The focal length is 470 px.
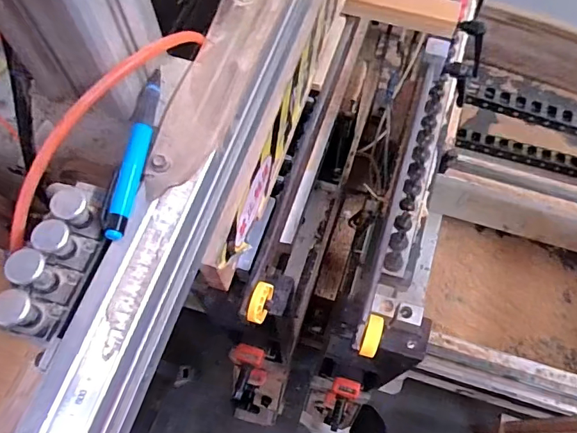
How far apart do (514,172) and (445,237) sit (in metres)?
0.309

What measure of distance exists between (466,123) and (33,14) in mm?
1780

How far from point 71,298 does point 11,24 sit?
16.6 cm

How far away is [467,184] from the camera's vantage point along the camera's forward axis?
4.653 ft

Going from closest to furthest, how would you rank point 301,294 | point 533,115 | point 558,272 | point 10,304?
point 10,304
point 301,294
point 533,115
point 558,272

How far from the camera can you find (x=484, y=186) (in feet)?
4.621

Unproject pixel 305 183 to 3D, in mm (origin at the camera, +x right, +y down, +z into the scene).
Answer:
(27, -49, 728)

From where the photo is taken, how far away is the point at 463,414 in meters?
1.245

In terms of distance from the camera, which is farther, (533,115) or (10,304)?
(533,115)

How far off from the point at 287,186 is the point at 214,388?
95.4 centimetres

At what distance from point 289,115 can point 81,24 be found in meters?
0.301

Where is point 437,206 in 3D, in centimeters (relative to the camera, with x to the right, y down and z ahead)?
(47.3, -3.0, 146.2)

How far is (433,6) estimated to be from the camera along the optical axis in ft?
2.220

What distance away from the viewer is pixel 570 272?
1.484 m

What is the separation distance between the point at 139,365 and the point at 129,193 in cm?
11.3

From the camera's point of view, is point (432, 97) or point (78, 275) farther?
point (432, 97)

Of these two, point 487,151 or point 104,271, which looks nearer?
point 104,271

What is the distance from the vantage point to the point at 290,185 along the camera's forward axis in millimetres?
600

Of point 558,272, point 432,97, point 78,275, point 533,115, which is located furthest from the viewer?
point 558,272

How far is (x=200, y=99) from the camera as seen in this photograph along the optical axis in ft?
1.100

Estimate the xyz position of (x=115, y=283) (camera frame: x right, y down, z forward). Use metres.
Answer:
(-0.102, 0.040, 0.278)

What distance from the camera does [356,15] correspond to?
0.712 meters

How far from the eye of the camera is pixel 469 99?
4.563 feet
